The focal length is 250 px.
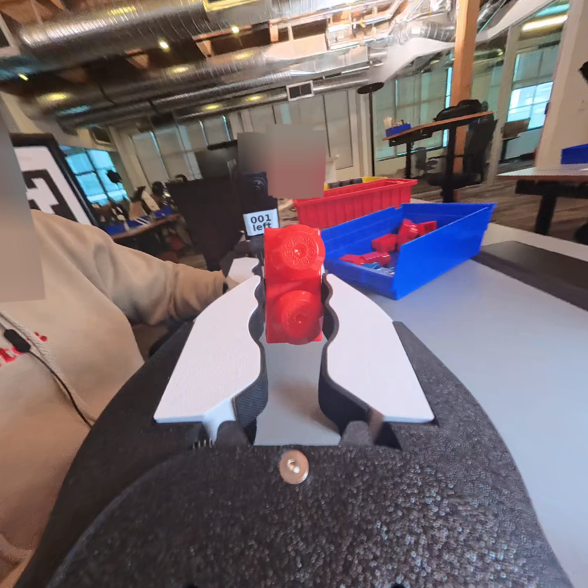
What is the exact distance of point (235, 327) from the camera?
0.298 ft

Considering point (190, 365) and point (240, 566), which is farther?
point (190, 365)

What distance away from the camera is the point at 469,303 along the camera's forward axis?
0.38 m

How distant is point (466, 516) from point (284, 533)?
3.2cm

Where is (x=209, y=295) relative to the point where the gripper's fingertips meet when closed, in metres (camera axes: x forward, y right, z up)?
(0.284, -0.147, -0.012)

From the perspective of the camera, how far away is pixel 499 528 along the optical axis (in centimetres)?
4.4

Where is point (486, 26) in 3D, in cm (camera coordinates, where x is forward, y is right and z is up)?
(419.5, 327.3, 454.9)

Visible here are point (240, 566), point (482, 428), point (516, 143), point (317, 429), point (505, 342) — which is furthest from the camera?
point (516, 143)

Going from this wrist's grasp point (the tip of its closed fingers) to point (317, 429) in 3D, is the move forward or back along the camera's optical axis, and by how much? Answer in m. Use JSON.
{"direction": "forward", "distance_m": 0.098}

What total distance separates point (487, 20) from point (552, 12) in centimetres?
91.6

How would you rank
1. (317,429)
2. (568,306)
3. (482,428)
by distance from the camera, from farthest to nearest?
1. (568,306)
2. (317,429)
3. (482,428)

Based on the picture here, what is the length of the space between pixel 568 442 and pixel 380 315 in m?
0.23

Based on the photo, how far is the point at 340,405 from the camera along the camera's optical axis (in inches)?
2.77

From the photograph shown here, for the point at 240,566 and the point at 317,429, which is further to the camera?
the point at 317,429

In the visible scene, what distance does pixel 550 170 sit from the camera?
65.22 inches

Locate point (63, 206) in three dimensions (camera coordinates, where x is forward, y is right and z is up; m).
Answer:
(0.611, -0.572, 0.217)

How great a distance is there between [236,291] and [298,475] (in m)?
0.08

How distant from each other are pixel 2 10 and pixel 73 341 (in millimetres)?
4940

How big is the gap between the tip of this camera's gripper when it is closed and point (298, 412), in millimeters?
180

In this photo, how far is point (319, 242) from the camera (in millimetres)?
117

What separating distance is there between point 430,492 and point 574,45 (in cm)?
577.2

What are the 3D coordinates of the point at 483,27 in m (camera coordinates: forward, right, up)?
(4.209, 3.237, 4.543)

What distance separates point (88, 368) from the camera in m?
0.28

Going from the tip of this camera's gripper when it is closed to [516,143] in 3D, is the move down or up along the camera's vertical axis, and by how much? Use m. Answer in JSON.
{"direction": "up", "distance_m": 2.859}

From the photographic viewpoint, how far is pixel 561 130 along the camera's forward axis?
3.62 metres

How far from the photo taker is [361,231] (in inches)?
23.22
